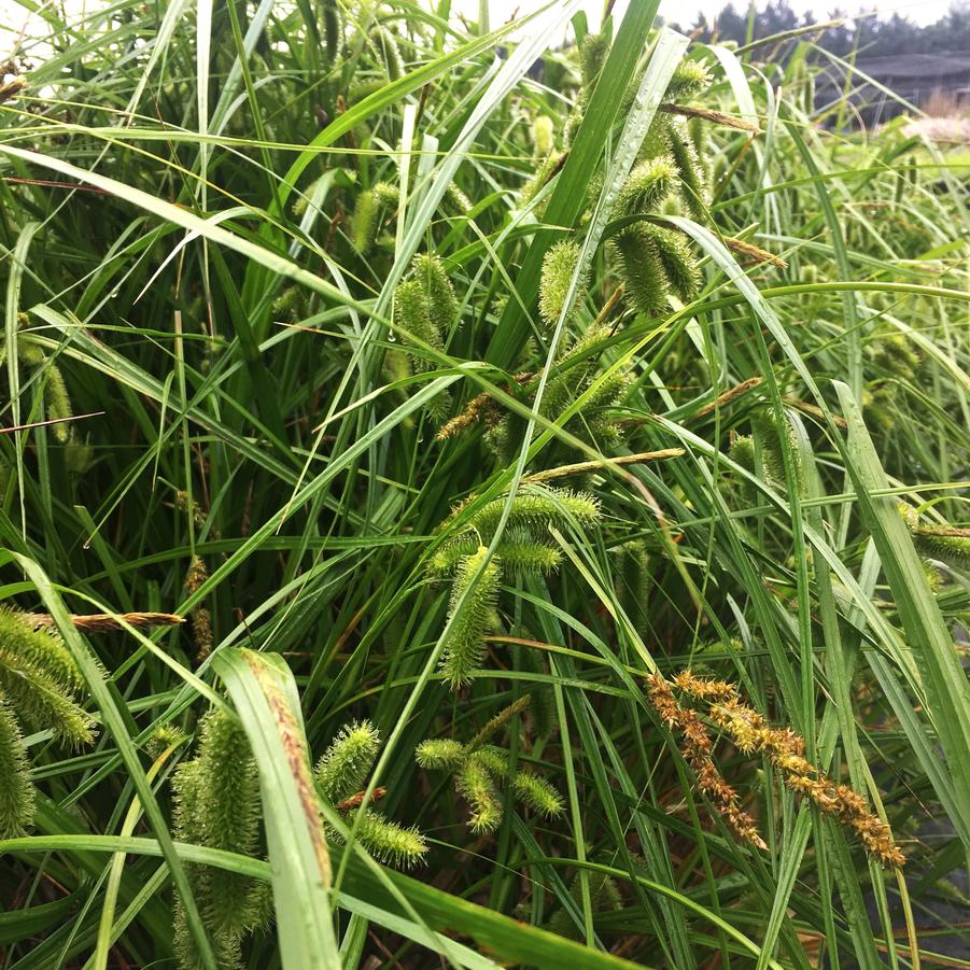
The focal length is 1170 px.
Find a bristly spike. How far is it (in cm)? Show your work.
Position in the image: (469, 617)
Edges: (455, 689), (483, 546)
Apparent size = √((483 - 455)² + (689 - 546)²) = 146 px
Actual size ≈ 4.4 cm
Distance from the camera = focal length × actual size / apparent size = 1170 × 4.4 / 146 = 35.3 cm
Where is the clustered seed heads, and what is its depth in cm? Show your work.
Position in the image: (770, 748)
Edges: (647, 682), (903, 860)
Apparent size = √((903 - 647)² + (860 - 682)²) = 312 px
Actual size ≈ 9.2 cm
Distance from the camera = focal length × actual size / apparent size = 1170 × 9.2 / 312 = 34.5 cm
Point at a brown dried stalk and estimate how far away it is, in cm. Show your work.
Position in the image: (108, 621)
Edges: (28, 621), (183, 619)
Apparent size = √((183 - 28)² + (621 - 619)²) = 155 px
Actual size ≈ 4.2 cm
Distance from the camera = focal length × actual size / apparent size = 1170 × 4.2 / 155 = 31.7 cm
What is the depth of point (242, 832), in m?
0.297
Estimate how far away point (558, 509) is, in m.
0.346
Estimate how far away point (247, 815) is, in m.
0.296
